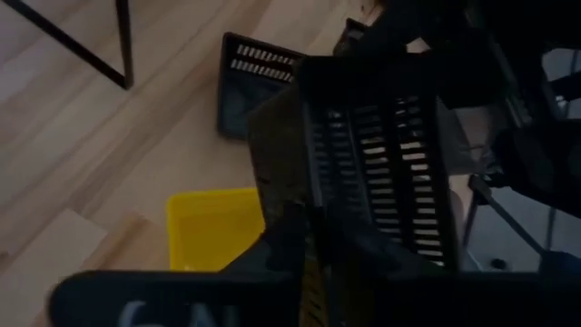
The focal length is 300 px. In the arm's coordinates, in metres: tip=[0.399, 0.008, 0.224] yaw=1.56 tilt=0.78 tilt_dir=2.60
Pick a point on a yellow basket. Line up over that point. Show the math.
Yellow basket: at (213, 226)
Going straight down, the gripper lands at: (205, 244)
Gap right in the picture ≈ 0.007 m
Gap up in the picture ≈ 0.018 m
Picture right, in the arm's axes = (cos(yaw), sin(yaw)) = (cos(1.56), sin(1.56)) = (0.011, 1.000)
Picture up, in the arm's axes = (-sin(yaw), cos(yaw)) = (-1.000, 0.011)
Move = gap right · picture right + gap up · picture up = 0.007 · (0.011, 1.000) + 0.018 · (-1.000, 0.011) = (-0.018, 0.007) m
New position = tip + move = (0.399, 0.008) + (-0.018, 0.007) = (0.381, 0.015) m
Length of the move = √((-0.018)² + 0.007²) = 0.019 m
Already lined up (within 0.02 m)? 0.019 < 0.02, so yes
